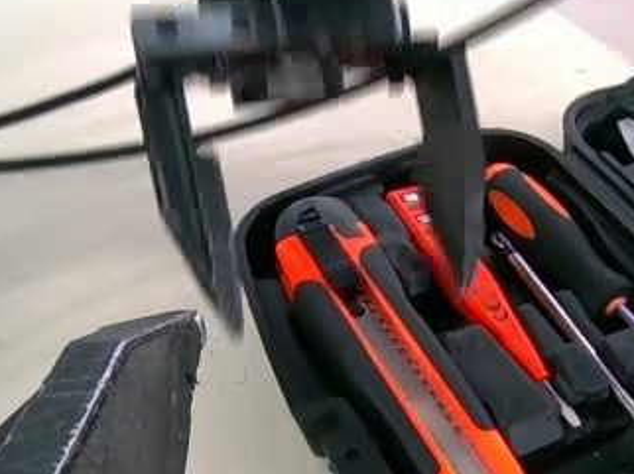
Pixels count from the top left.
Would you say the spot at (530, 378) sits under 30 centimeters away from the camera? Yes.
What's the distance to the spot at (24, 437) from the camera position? ~6.6 centimeters.
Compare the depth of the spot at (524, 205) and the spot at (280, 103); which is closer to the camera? The spot at (280, 103).
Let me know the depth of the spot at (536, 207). ~29.5 centimeters.
